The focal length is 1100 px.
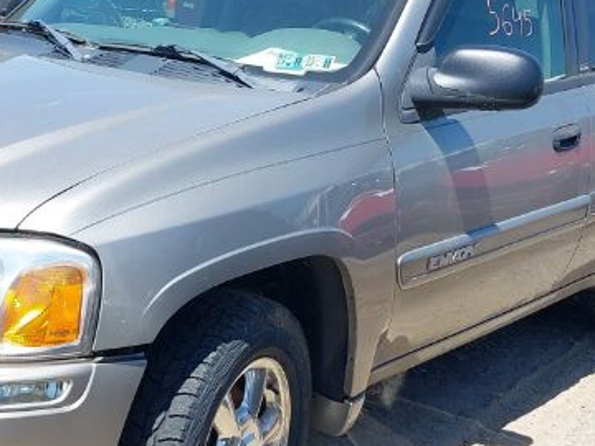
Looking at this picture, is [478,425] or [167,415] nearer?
[167,415]

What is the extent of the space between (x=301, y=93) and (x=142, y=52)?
0.64m

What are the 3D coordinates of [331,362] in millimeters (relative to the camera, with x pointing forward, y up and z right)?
(3254, -405, 95)

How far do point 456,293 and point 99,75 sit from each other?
1.35m

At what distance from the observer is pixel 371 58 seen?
3.30m

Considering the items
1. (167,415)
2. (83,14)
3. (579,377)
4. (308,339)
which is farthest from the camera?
(579,377)

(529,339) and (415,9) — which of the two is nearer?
(415,9)

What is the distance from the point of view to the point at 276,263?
9.29ft

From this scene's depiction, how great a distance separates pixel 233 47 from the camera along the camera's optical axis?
3488mm

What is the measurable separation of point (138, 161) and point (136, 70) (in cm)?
83

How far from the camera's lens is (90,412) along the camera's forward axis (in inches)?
96.0

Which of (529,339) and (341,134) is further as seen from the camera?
(529,339)

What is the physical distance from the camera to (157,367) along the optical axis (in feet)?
8.77

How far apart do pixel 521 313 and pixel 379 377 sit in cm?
95

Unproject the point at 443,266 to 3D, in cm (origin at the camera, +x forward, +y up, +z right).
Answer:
(350, -13, 45)

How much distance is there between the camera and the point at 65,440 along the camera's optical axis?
2421 millimetres

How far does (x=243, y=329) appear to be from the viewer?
9.21 ft

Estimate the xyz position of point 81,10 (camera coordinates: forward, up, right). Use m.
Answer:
(3.94, 0.78, -0.79)

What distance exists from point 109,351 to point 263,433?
0.75 m

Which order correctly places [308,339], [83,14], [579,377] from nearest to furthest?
[308,339] < [83,14] < [579,377]

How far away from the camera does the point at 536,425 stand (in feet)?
14.4

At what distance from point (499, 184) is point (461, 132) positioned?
0.28 metres

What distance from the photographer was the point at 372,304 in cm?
323
